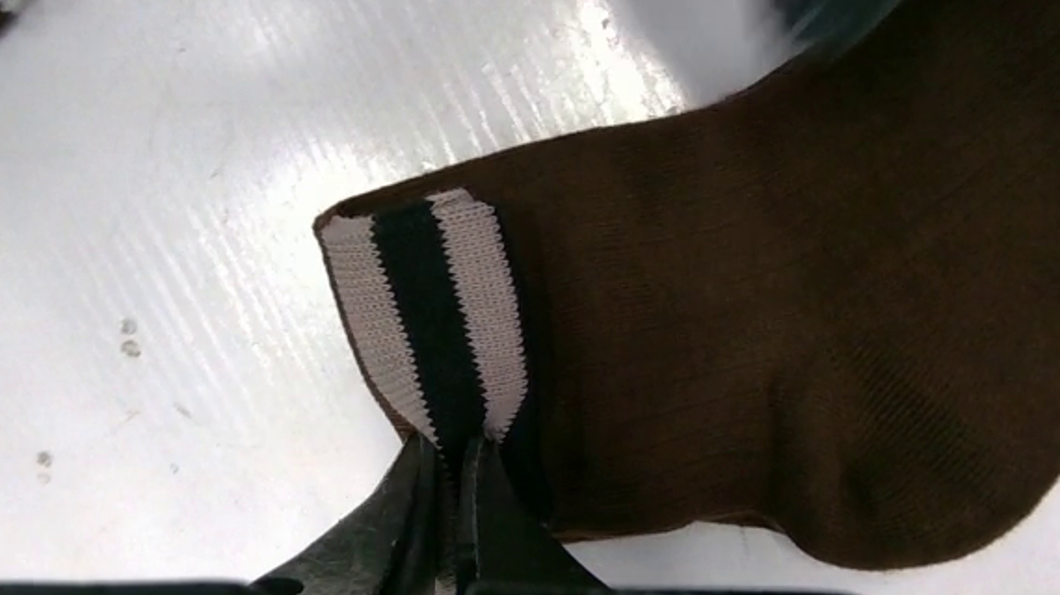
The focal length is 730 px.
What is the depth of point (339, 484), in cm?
16.9
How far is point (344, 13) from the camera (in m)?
0.15
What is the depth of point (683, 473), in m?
0.14
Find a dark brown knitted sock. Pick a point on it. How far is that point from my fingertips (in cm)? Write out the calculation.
Where the fingertips would meet: at (453, 451), depth ≈ 14.9 cm
Dark brown knitted sock: at (789, 318), depth ≈ 13.9 cm
Ahead = object depth - fingertip depth = 13.9 - 14.9 = -1.0 cm
Right of the fingertips ≈ 6.4 cm
Down from the fingertips ≈ -2.6 cm
Distance = √(ahead² + right² + down²) = √((-1.0)² + 6.4² + (-2.6)²) = 7.0 cm
